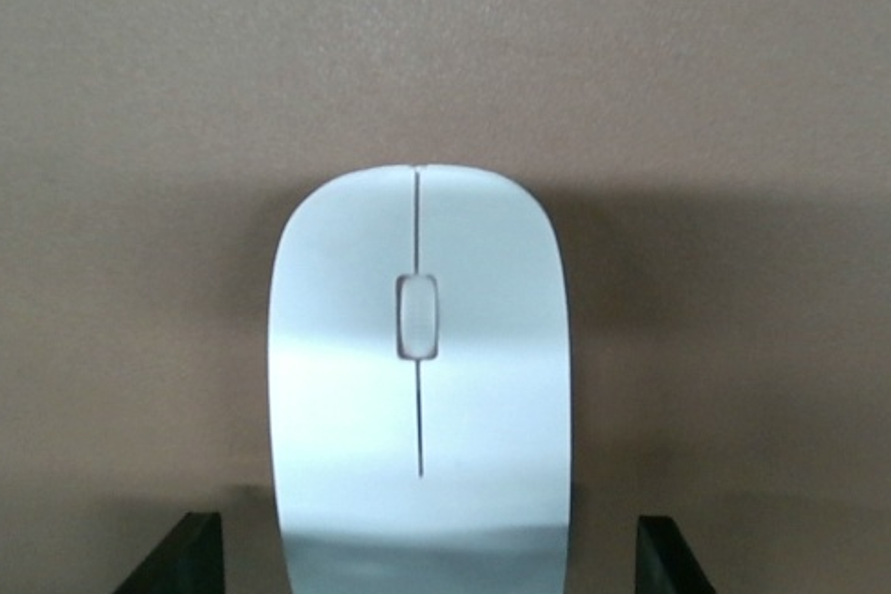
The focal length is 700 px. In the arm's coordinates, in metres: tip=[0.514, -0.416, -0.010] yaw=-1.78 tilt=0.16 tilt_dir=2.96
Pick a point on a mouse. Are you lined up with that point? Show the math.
Mouse: pixel (419, 321)
Spot straight below the gripper: (430, 532)
Error right in the picture ≈ 0.001 m
Error up in the picture ≈ 0.058 m
Picture right, in the arm's axes = (cos(yaw), sin(yaw)) = (cos(-1.78), sin(-1.78)) = (-0.208, -0.978)
Picture up, in the arm's axes = (-sin(yaw), cos(yaw)) = (0.978, -0.208)
Move = error right × picture right + error up × picture up = 0.001 × (-0.208, -0.978) + 0.058 × (0.978, -0.208) = (0.057, -0.013) m
Goal = tip + move = (0.514, -0.416) + (0.057, -0.013) = (0.571, -0.429) m
Length of the move = √(0.057² + (-0.013)²) = 0.058 m
Lined up (within 0.02 m)? 0.058 ≥ 0.02, so no
